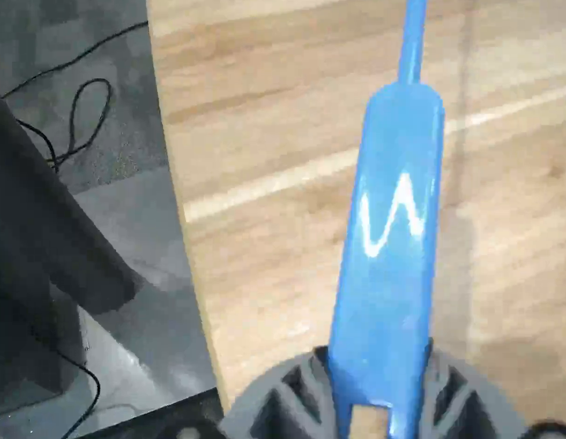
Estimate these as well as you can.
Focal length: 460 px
**Is the point at (549,72) more remote from the camera than the point at (109,257)? True or false?**
False.

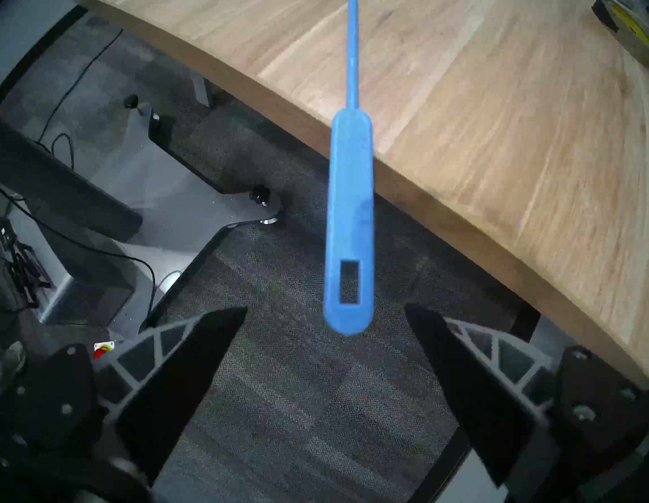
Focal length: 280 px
**Is the point at (211,41) more remote from the camera than the point at (410,378)? True or false?**
False.

